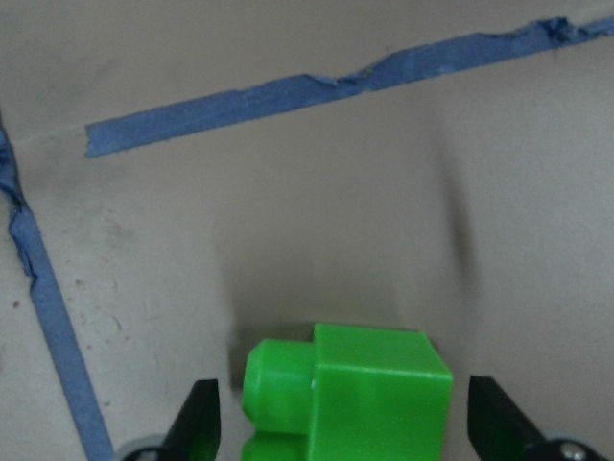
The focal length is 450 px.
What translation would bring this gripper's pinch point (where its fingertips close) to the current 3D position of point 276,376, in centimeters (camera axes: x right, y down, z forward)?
(-2.1, -1.6, -3.2)

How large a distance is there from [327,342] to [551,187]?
8.8cm

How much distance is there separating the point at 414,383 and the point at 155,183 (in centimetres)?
9.9

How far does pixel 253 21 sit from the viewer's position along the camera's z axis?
0.135 m

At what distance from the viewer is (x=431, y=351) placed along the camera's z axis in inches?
5.42

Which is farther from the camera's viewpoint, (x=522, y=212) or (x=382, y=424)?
(x=522, y=212)

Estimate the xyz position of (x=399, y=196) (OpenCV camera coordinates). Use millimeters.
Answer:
(29, -11, 145)

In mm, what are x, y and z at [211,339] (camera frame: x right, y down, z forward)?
(-33, 37, 152)

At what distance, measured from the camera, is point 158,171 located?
14.2 centimetres

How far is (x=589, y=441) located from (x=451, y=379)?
83mm

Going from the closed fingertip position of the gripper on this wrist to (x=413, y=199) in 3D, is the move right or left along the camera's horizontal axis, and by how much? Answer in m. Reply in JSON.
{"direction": "right", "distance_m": 0.022}

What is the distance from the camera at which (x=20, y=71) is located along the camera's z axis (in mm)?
136

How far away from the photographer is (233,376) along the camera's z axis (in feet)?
0.508

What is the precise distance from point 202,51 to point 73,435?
139 mm

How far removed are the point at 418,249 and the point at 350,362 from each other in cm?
4.6

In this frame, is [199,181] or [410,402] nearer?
[410,402]

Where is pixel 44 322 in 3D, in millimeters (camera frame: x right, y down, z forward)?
(-89, 31, 150)

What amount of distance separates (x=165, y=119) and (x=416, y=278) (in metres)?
0.096

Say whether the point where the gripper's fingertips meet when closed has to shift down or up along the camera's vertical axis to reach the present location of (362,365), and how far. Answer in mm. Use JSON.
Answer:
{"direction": "up", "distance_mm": 20}

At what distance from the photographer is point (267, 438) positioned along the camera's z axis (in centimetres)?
14.0

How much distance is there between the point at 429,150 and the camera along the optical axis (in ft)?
0.469

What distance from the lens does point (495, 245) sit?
5.85 inches

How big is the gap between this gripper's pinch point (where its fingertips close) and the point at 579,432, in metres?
0.088

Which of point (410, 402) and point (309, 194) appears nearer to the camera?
point (410, 402)

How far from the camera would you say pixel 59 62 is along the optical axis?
0.136m
